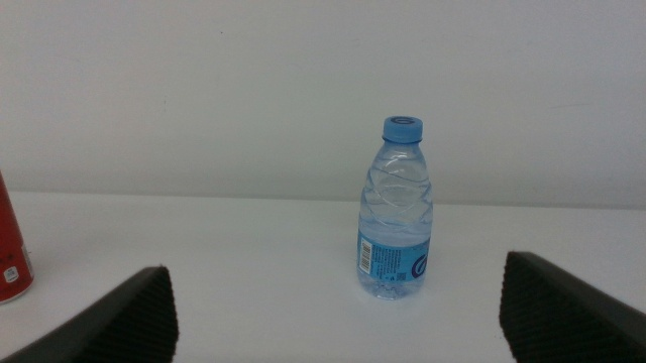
What's the lateral misalignment of the red soda can relative to the jaws? (in millimeters)
left 283 mm
What's the lateral misalignment of the bottle located at (396, 215) relative to the jaws? (in millimeters)
right 54 mm
Along the gripper's pointing direction, how far is the fingertip plane from the bottle located at (396, 215)? (in millimeters)
roughly 239 mm
Forward distance along the tool axis, fingertips to the red soda can? (in millimeters)
roughly 257 mm
